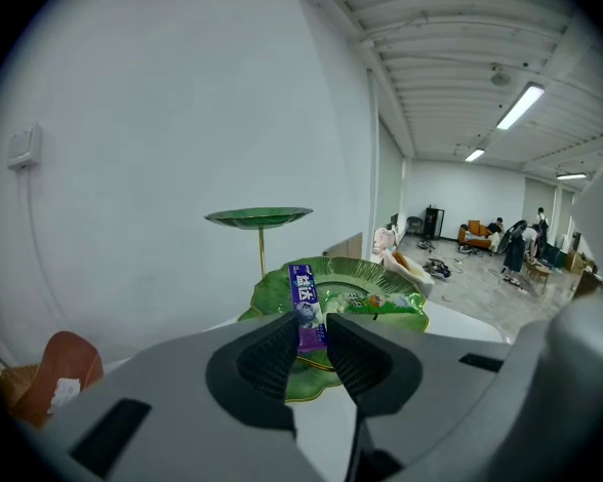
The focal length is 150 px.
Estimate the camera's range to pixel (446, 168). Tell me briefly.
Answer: 320.2 centimetres or so.
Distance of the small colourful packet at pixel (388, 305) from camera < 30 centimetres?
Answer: Yep.
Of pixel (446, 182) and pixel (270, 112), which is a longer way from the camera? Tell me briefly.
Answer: Pixel (446, 182) is further away.
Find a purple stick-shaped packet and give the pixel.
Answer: (307, 305)
